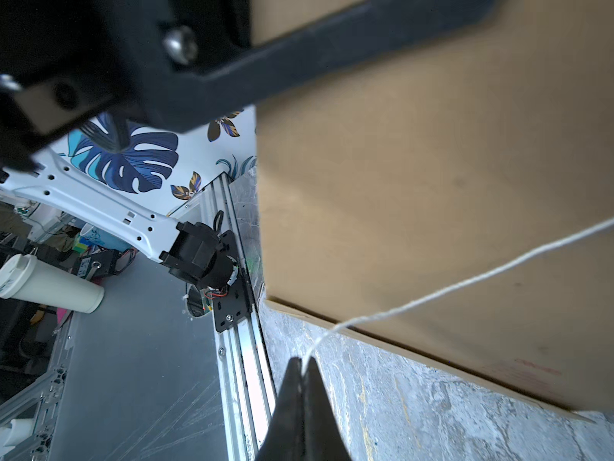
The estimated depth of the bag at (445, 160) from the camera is 3 in.
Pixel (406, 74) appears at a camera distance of 2 in.
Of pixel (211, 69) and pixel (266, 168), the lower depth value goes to pixel (211, 69).
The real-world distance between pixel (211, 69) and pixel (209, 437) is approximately 19 in.
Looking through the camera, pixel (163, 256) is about 15 in away.
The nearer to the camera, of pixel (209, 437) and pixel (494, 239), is pixel (494, 239).
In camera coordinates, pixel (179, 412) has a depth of 17 in.
